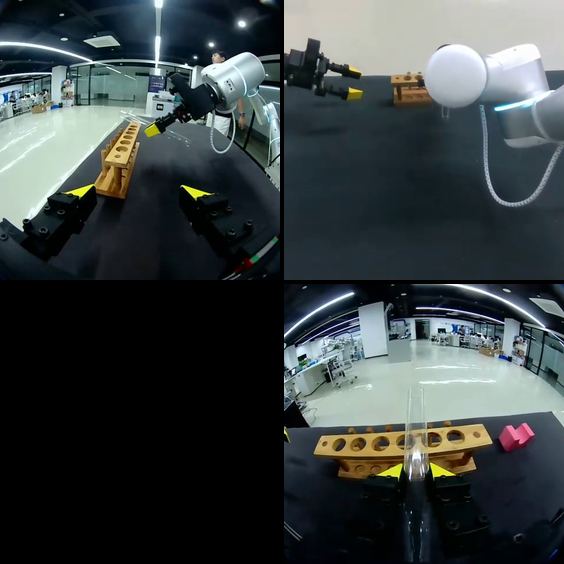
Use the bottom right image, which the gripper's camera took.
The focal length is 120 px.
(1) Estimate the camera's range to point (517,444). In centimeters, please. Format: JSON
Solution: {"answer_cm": 20}
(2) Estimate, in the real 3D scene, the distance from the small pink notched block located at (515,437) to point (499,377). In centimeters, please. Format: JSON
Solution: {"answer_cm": 336}
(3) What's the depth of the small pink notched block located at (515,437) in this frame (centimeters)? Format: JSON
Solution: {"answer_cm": 20}
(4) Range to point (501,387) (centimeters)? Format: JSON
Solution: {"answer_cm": 229}
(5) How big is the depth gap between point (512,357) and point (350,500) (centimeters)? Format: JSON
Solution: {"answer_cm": 410}
